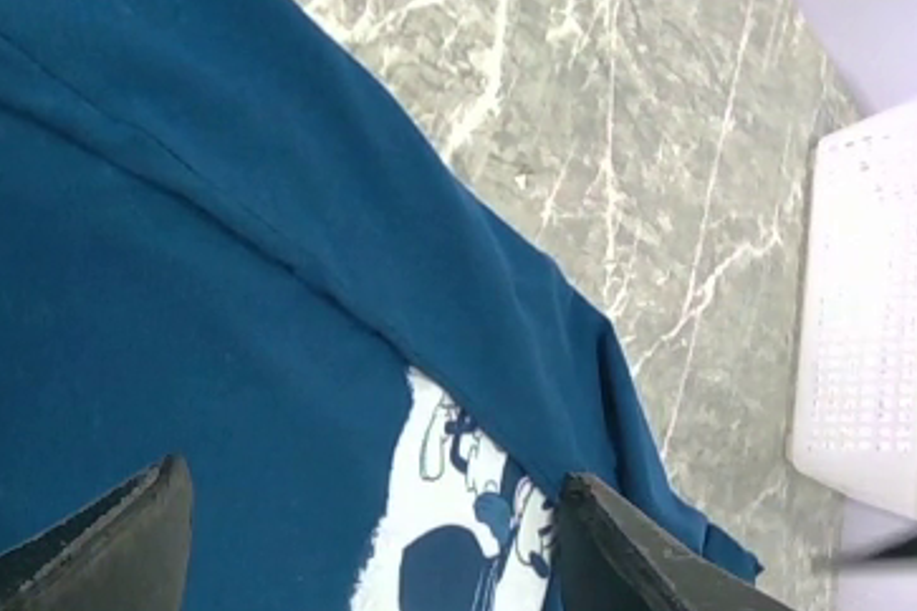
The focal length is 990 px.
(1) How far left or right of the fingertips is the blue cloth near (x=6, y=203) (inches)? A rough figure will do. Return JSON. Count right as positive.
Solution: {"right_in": -4}
